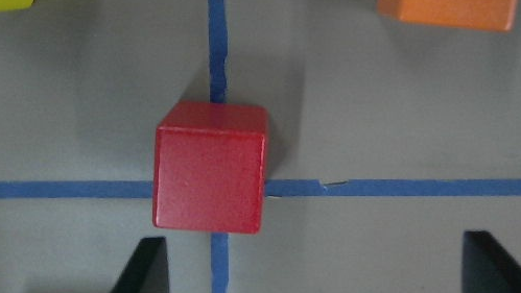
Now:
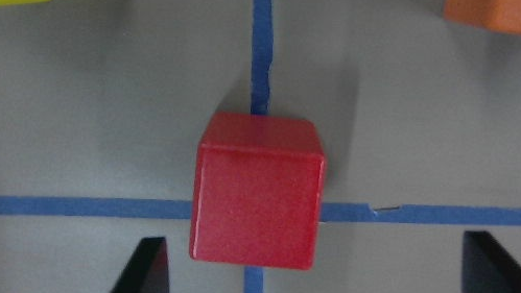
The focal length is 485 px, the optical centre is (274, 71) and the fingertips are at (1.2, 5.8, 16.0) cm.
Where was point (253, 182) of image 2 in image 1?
[204, 158]
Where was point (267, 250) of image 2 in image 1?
[219, 217]
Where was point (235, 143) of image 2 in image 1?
[188, 125]
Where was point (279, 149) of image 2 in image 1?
[226, 129]
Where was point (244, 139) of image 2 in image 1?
[197, 121]
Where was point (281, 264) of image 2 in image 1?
[231, 229]
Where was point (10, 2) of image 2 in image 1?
out of view
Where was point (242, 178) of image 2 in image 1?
[195, 155]
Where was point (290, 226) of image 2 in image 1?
[239, 196]
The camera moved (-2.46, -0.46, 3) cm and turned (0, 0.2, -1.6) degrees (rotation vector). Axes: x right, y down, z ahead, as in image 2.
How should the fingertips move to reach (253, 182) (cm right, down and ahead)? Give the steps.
Match in image 1: (204, 158)
Lens distortion: small
With the camera's turn undone = (204, 158) rotated by (0, -0.2, 1.6) degrees = (200, 156)
Disparity in x = 200 - 253 = -53 px
Pixels from centre = 200 - 274 = -74 px
Depth = (focal length × move right - pixels from centre × move ahead) / disparity = (485 × (-2.46) - (-74) × 3) / (-53) = (-1193.1 - (-222)) / (-53) = -971.1 / (-53) = 18.3 cm
Right of the camera = (x - centre x) × depth / focal length = (253 - 274) × 18.3 / 485 = -0.8 cm
Down from the camera = (y - centre y) × depth / focal length = (182 - 71) × 18.3 / 485 = 4.2 cm
Offset = (right, down, depth) - fingertips = (-0.8, 4.2, 18.3) - (1.2, 5.8, 16.0) = (-2.0, -1.6, 2.3) cm
Would closing now pinch that exact spot? no
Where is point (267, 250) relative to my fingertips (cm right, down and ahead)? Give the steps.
Match in image 1: (219, 217)
Lens distortion: small
With the camera's turn undone = (219, 217) rotated by (0, -0.2, 1.6) degrees = (213, 215)
Disparity in x = 213 - 267 = -54 px
Pixels from centre = 213 - 274 = -61 px
Depth = (focal length × move right - pixels from centre × move ahead) / disparity = (485 × (-2.46) - (-61) × 3) / (-54) = (-1193.1 - (-183)) / (-54) = -1010.1 / (-54) = 18.7 cm
Right of the camera = (x - centre x) × depth / focal length = (267 - 274) × 18.7 / 485 = -0.3 cm
Down from the camera = (y - centre y) × depth / focal length = (250 - 71) × 18.7 / 485 = 6.9 cm
Offset = (right, down, depth) - fingertips = (-0.3, 6.9, 18.7) - (1.2, 5.8, 16.0) = (-1.5, 1.1, 2.7) cm
Would closing now pinch that exact spot? no
